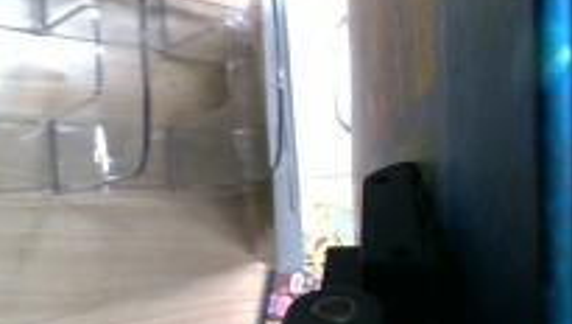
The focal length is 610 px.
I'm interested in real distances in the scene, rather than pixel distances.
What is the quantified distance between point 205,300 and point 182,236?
0.051 metres

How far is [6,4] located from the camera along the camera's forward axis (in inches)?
15.68

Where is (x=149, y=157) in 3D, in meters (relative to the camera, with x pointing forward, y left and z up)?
(0.442, 0.092, 0.002)

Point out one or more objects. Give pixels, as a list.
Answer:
- clear organiser (76, 40)

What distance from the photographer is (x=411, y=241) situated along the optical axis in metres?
0.088

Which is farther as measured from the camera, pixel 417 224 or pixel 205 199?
pixel 205 199

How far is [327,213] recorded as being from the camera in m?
0.537

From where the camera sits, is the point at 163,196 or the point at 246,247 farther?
the point at 246,247

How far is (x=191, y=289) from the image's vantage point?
1.480 ft

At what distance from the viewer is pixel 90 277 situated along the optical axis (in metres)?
0.409

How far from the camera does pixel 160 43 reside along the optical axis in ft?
1.493

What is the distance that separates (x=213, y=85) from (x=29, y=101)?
0.129 meters

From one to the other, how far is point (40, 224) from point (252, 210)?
154 millimetres

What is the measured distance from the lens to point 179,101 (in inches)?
18.17

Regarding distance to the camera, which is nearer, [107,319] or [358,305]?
[358,305]

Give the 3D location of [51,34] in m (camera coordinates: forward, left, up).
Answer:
(0.411, 0.142, 0.078)

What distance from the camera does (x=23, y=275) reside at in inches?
15.21

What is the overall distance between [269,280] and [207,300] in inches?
2.23
